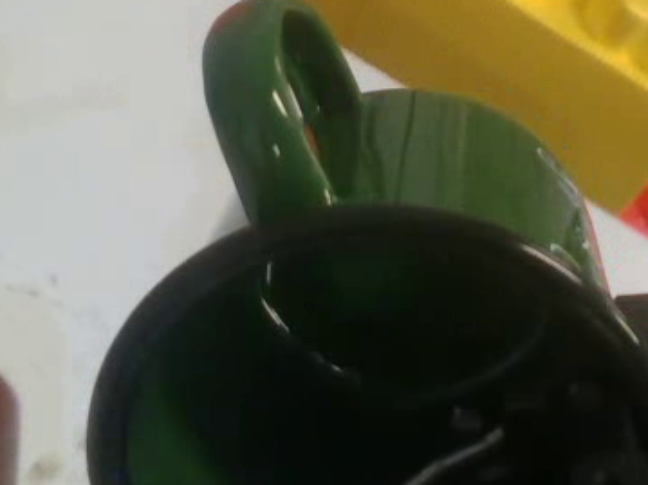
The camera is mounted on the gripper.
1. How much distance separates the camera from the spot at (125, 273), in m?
Roughly 0.518 m from the viewpoint.
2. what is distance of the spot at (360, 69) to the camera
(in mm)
Maybe 640 mm.
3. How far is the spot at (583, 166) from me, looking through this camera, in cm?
97.1 cm, roughly.
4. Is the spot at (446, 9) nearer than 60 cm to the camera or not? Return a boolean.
false
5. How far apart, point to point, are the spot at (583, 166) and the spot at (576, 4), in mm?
The distance is about 148 mm.
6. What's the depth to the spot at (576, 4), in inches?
About 36.2 in from the camera.
